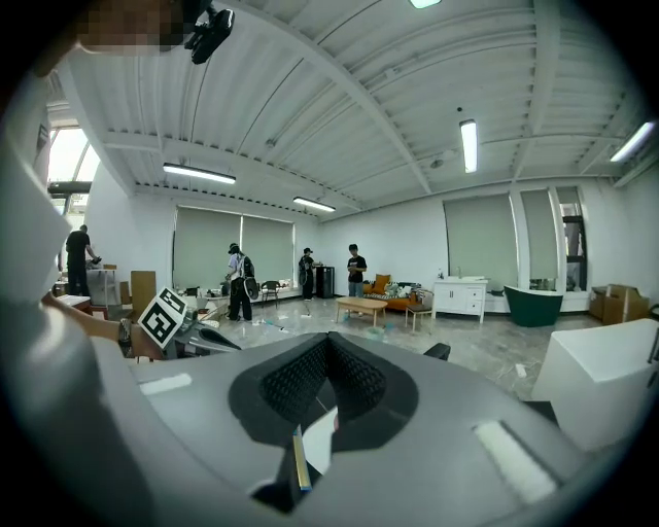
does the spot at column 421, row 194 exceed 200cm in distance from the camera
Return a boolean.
True

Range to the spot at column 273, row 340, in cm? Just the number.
214

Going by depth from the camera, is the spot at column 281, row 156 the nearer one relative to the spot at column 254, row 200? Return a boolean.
True

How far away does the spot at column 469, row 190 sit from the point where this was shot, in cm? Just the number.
264

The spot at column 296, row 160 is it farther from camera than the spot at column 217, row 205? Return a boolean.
False

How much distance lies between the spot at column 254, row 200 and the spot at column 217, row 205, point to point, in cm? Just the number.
101

